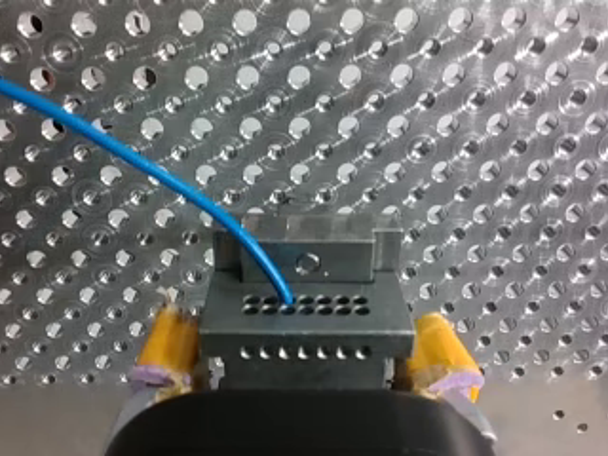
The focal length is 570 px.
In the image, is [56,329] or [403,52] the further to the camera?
[56,329]

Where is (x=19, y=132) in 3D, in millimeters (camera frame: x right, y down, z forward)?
(-115, -39, 232)

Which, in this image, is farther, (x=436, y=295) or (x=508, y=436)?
(x=508, y=436)

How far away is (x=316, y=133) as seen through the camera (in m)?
0.235

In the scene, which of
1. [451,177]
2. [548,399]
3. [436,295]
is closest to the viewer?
[451,177]

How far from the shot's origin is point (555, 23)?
0.219 metres

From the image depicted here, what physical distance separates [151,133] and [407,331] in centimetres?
15.8

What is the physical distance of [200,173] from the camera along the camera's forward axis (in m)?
0.242

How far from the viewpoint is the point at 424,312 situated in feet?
0.902

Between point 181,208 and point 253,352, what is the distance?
14.4cm

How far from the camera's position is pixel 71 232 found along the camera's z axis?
253 millimetres

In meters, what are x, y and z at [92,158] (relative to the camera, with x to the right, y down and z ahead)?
(-0.088, -0.029, 0.237)

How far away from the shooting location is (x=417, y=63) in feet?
0.735

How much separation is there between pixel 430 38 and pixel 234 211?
0.345ft

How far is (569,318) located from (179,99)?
0.208m

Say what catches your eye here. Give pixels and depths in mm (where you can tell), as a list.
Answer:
- grey connector block (303, 318): 116 mm
- metal holder (308, 249): 120 mm
- blue cable (80, 122)

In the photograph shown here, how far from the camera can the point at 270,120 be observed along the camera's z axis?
0.233 m

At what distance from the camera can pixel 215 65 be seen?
0.730ft
